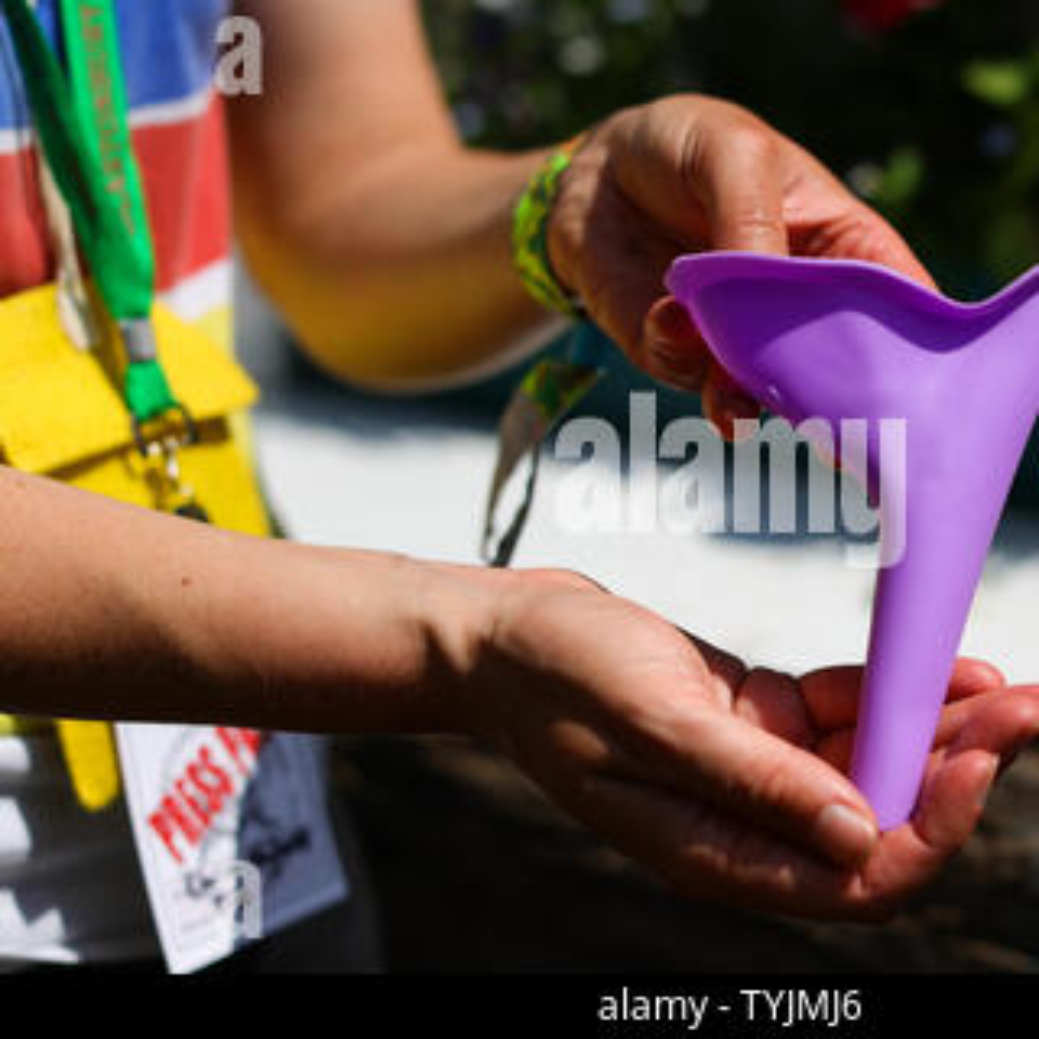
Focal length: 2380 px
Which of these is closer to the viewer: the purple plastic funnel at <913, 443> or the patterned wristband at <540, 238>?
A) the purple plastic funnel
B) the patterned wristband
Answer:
A
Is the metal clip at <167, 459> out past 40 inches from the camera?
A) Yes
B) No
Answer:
B
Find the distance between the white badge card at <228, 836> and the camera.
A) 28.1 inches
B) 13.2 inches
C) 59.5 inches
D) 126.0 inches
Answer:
A
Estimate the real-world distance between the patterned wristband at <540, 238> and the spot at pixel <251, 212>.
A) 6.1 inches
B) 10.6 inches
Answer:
A
